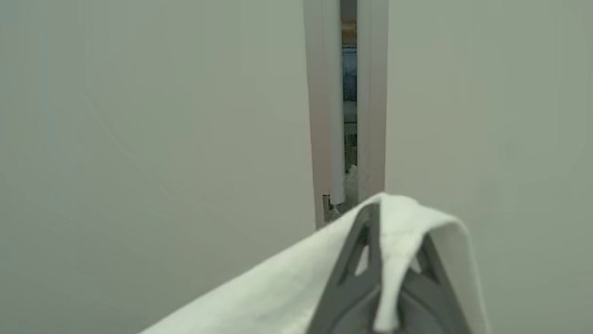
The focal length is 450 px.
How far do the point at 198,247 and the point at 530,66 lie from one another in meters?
0.451

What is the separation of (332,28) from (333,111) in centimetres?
8.8

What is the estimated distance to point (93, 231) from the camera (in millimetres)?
632

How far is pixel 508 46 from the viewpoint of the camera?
436 millimetres

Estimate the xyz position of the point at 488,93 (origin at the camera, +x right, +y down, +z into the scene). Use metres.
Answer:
(0.202, -0.078, 0.456)

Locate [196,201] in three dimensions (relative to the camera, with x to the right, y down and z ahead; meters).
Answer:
(-0.121, 0.044, 0.581)

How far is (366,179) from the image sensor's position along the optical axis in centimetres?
52.3

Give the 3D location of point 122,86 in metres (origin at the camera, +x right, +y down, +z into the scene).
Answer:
(-0.196, -0.092, 0.553)

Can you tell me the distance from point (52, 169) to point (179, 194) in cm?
16.6

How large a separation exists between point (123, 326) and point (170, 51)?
395mm

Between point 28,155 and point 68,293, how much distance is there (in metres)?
0.200

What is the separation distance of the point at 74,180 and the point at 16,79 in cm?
13.5

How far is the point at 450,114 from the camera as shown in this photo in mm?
474

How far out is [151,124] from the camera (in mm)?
560

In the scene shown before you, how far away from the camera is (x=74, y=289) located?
67.3cm

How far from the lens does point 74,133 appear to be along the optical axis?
0.589m

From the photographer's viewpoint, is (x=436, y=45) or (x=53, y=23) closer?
(x=436, y=45)

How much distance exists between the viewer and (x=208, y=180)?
56.8cm

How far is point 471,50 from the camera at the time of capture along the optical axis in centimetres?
44.8

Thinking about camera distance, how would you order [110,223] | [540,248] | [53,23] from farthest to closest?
[110,223]
[53,23]
[540,248]

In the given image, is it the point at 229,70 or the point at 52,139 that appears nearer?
the point at 229,70

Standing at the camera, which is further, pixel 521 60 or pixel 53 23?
pixel 53 23

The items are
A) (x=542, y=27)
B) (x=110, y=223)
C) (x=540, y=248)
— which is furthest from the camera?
(x=110, y=223)
